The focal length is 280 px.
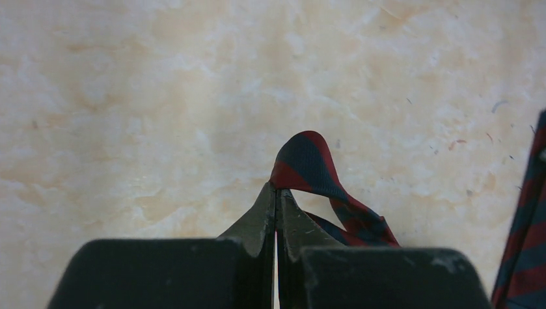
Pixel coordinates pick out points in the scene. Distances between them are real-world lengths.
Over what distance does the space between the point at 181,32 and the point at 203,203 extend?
0.169m

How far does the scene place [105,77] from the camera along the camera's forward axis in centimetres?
26.9

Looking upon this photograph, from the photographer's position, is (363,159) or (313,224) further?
(363,159)

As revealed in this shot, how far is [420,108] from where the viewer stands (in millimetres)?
296

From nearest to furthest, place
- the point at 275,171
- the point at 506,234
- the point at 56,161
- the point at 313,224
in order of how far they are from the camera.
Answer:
the point at 313,224, the point at 275,171, the point at 56,161, the point at 506,234

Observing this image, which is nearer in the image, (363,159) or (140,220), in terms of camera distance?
(140,220)

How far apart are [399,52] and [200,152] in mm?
233

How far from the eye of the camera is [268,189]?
0.135 m

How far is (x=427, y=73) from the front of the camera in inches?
11.77

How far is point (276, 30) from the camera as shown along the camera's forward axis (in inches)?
11.26

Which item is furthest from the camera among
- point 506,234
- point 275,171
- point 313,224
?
point 506,234

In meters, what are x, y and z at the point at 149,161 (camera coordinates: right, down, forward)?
(-0.118, 0.006, 0.270)

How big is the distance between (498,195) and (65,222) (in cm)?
44.2

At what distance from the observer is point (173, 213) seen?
27.0cm

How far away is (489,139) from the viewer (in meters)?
0.302

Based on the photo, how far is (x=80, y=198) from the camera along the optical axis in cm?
26.3

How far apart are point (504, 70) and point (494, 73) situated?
0.012 meters

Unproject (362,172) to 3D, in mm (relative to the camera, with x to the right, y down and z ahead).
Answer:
(92, 18, 288)

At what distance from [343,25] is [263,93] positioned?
0.369 feet

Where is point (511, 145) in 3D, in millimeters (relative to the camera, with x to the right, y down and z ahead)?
(264, -10, 304)

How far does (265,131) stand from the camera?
0.281 metres

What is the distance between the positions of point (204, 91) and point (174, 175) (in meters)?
0.087

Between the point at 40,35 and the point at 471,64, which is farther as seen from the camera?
the point at 471,64
